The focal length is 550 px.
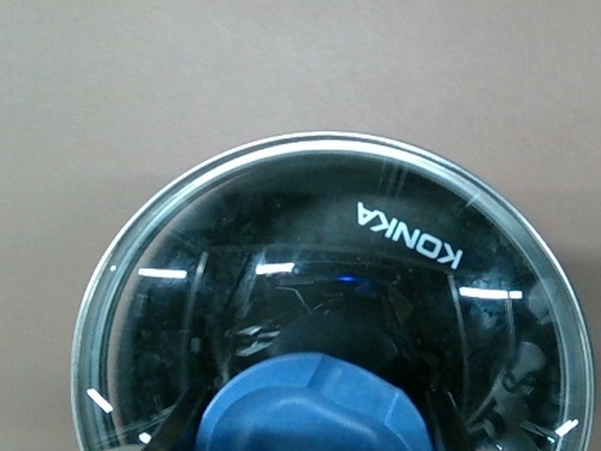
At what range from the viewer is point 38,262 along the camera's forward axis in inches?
11.54

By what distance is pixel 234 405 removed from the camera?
0.422 ft

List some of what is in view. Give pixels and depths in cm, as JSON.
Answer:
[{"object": "blue knob", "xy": [321, 447], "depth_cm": 12.5}]

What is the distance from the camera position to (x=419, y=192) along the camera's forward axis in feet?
0.54

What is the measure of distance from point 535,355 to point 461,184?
0.06 meters

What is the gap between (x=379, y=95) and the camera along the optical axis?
259 millimetres

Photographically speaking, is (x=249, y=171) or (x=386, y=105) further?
(x=386, y=105)

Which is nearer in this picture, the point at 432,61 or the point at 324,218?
the point at 324,218

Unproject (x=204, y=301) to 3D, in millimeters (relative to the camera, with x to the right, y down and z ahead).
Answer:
(-30, 24, 177)

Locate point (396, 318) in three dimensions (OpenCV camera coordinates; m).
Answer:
(0.029, 0.028, 0.163)

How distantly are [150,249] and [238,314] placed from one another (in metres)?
0.04

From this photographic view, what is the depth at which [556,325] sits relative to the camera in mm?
162

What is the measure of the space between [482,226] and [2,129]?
0.24m

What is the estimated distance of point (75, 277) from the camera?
0.956 ft

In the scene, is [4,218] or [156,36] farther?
[4,218]

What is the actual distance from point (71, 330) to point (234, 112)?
141 mm

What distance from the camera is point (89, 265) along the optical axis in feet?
0.95

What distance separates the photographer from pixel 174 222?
177mm
